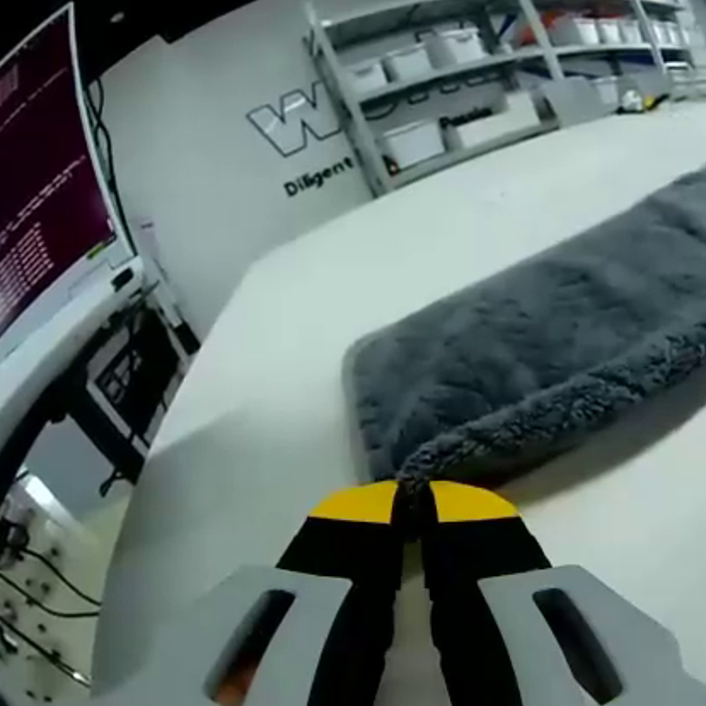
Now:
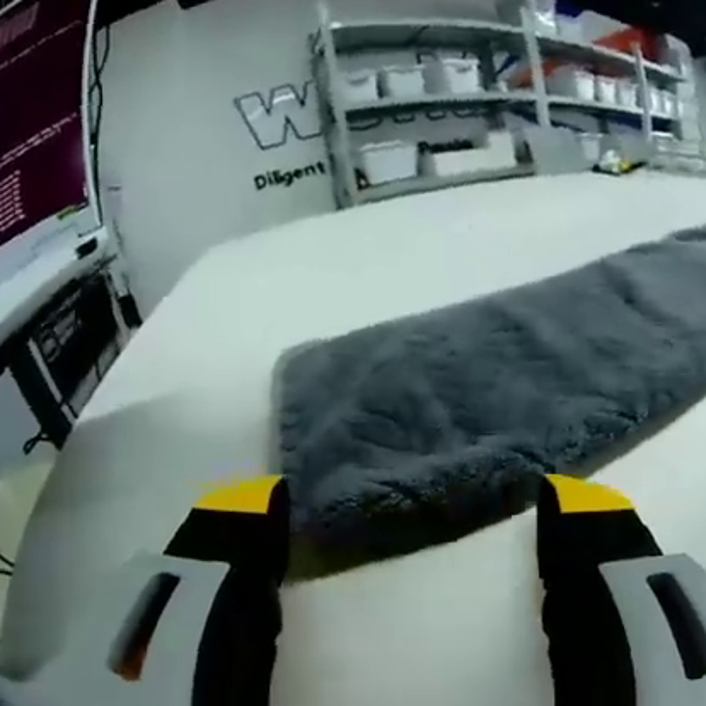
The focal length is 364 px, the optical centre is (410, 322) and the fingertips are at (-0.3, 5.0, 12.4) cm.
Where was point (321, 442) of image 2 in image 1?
[405, 431]
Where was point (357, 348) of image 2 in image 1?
[423, 329]
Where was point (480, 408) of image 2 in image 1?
[567, 365]
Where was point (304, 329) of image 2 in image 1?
[362, 324]
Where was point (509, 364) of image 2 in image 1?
[585, 315]
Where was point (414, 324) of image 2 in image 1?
[475, 294]
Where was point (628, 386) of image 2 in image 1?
out of view
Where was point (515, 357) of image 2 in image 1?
[591, 307]
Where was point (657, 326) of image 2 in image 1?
out of view
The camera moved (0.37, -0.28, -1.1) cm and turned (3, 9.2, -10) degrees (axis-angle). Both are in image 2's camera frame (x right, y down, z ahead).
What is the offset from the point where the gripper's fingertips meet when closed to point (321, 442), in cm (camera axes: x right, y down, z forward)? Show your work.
In image 1: (405, 431)
Lens distortion: small
With the camera's turn undone = (405, 431) rotated by (-3, -9.2, 10) degrees = (324, 447)
Disparity in y = 447 - 442 = 5 px, too small to triangulate
Depth ~ 15.1 cm
Right of the camera ~ -3.9 cm
Down from the camera ~ 5.3 cm
From the fingertips = (right, down, depth) - fingertips = (-3.9, 5.3, 15.1) - (-0.3, 5.0, 12.4) = (-3.6, 0.3, 2.7) cm
If I closed now, would that point be between the fingertips? no
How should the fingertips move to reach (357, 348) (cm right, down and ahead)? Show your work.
In image 1: (423, 329)
Lens distortion: small
With the camera's turn undone = (423, 329) rotated by (-3, -9.2, 10) degrees = (361, 345)
Disparity in x = 361 - 357 = 4 px, too small to triangulate
Depth ~ 23.0 cm
Right of the camera = (x - centre x) * depth / focal length = (357 - 410) * 23.0 / 364 = -3.3 cm
Down from the camera = (y - centre y) * depth / focal length = (348 - 322) * 23.0 / 364 = 1.6 cm
From the fingertips = (right, down, depth) - fingertips = (-3.3, 1.6, 23.0) - (-0.3, 5.0, 12.4) = (-3.0, -3.4, 10.6) cm
If I closed now, would that point be between the fingertips? no
